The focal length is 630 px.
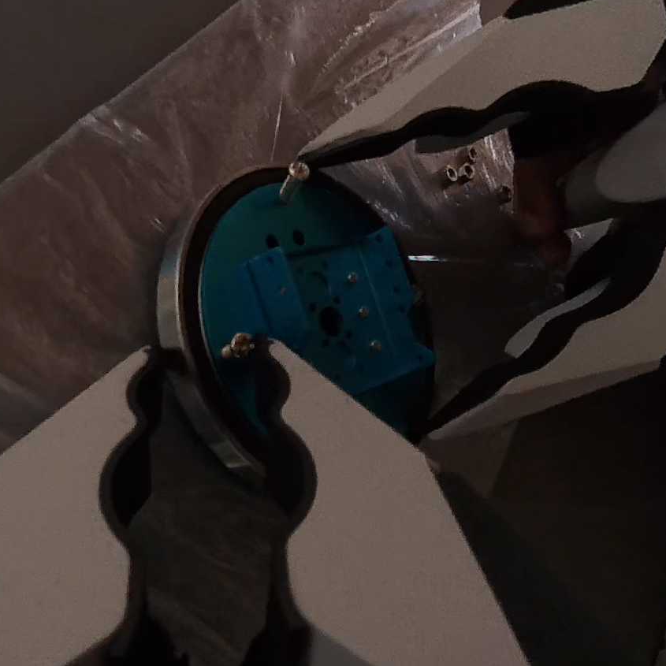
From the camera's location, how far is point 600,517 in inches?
11.12

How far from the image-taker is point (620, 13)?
0.197m

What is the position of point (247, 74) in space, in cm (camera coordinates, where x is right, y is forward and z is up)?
(-3.0, 20.9, 7.9)

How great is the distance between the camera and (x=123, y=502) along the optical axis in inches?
3.73

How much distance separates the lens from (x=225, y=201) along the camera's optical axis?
164 millimetres

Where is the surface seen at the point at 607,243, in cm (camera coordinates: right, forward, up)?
(8.8, 24.0, 2.7)

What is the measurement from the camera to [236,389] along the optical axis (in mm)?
148

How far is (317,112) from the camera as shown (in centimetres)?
22.7

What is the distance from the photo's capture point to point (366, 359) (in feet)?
0.590

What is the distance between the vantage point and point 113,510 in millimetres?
84

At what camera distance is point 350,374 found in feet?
0.572
